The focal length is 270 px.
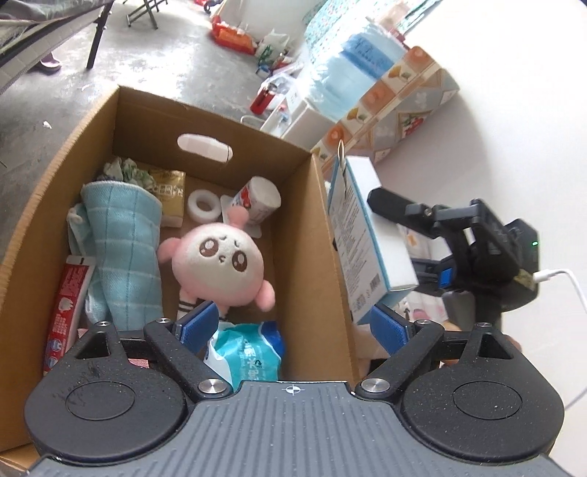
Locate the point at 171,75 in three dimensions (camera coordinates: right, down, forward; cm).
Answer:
(-63.9, -86.4, 111.6)

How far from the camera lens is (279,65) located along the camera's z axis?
1734 mm

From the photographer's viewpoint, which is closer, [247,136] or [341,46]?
[247,136]

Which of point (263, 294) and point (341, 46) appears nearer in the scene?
point (263, 294)

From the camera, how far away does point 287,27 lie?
5.637 feet

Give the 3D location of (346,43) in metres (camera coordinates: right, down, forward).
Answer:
(0.177, -0.707, 0.774)

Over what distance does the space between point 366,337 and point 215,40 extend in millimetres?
2201

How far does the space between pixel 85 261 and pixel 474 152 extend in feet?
2.776

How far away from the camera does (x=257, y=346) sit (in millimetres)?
244

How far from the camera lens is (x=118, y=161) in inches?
10.42

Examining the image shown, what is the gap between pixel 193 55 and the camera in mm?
1341

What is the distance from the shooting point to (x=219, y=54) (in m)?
1.529

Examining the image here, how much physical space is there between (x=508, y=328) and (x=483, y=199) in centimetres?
32.8

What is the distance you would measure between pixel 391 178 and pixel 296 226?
0.634 metres

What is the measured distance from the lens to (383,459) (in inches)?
1.53

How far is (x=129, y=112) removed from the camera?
25.4cm

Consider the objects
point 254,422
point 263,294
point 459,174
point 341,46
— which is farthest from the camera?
point 341,46

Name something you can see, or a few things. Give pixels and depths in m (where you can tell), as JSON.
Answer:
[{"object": "white foam ring", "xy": [204, 205]}, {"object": "gold-coloured packet", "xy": [169, 194], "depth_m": 0.293}, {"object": "brown corrugated cardboard carton", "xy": [319, 235], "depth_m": 0.295}, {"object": "crumpled blue-and-white plastic packet", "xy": [245, 352], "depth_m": 0.229}, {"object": "rolled light-blue checked cloth", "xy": [121, 241], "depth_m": 0.209}, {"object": "red toothpaste tube", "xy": [68, 308], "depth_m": 0.176}]
